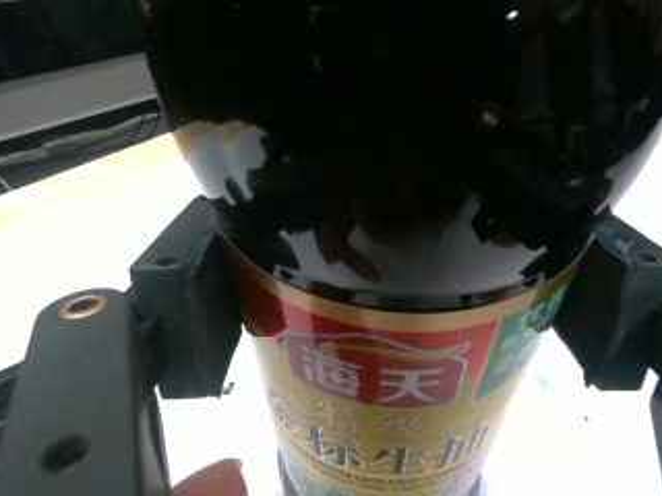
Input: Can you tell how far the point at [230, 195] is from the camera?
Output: ~66mm.
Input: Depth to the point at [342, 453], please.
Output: ~94mm.
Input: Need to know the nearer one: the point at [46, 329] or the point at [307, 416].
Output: The point at [46, 329].
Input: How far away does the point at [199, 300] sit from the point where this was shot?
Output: ~81mm.
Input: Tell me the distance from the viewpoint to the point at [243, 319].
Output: ~98mm.
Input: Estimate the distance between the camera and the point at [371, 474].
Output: ~97mm.
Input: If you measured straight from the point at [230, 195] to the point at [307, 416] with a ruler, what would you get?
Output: ~50mm.
